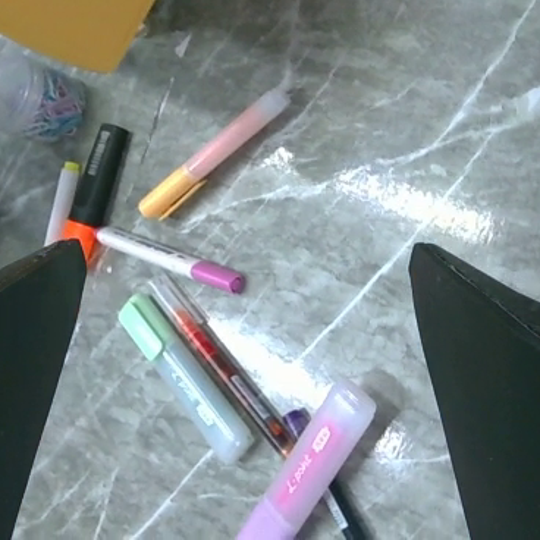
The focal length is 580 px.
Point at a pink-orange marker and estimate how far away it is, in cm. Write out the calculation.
Position in the image: (216, 151)
Opposite edges: (145, 216), (285, 93)
Apparent size = sqrt((285 - 145)**2 + (216 - 93)**2) = 186 px
Physical size ~ 11.7 cm
Distance = focal length * physical size / apparent size = 580 * 11.7 / 186 = 36.5 cm
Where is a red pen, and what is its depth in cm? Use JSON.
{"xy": [223, 371], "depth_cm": 32.5}
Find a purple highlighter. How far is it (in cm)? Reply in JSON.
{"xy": [308, 464], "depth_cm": 27.0}
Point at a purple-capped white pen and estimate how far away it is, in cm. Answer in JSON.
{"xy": [172, 258], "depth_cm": 35.8}
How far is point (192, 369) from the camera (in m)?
0.33
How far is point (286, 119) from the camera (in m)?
0.35
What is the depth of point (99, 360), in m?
0.39
